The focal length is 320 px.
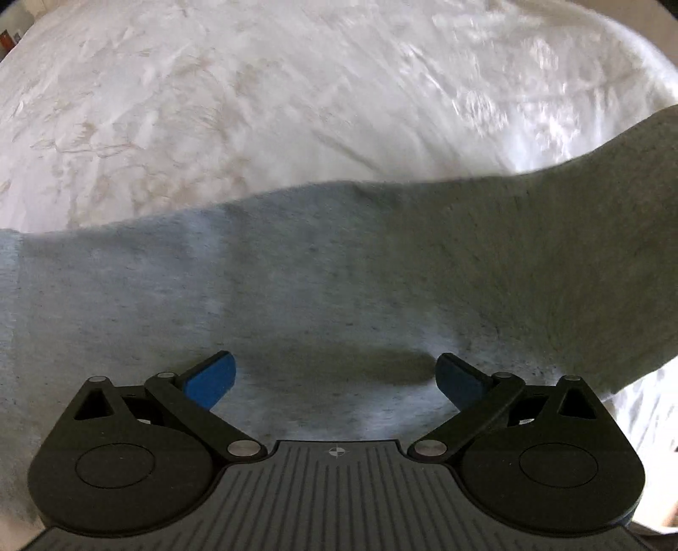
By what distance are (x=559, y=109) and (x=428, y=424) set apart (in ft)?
1.083

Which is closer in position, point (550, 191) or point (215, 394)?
point (215, 394)

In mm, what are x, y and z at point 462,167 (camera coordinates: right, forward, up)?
(86, 194, 85)

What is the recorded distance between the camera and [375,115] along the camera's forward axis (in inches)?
8.04

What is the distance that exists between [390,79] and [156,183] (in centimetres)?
20.2

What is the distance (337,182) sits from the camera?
0.185 m

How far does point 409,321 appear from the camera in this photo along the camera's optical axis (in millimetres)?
171

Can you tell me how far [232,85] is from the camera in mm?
213

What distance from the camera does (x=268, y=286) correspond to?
17.3 cm

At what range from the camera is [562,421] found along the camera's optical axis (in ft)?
0.202

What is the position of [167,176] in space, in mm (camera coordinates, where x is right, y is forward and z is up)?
(-116, 182, 78)

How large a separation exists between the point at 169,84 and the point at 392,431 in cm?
33.6

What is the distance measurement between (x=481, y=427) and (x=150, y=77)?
1.215 ft

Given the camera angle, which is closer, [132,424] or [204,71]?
[132,424]

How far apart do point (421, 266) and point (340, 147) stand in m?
0.094

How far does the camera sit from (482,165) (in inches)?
7.72

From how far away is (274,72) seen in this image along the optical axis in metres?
0.218

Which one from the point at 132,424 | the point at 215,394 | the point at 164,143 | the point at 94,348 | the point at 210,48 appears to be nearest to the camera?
the point at 132,424

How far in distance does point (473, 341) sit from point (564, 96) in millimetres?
319

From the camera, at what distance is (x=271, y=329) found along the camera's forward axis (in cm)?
16.9

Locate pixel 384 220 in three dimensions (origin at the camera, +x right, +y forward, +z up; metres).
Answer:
(0.027, 0.183, 0.042)

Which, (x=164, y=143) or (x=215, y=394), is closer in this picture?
(x=215, y=394)

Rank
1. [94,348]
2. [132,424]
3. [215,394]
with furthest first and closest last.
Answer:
[94,348], [215,394], [132,424]
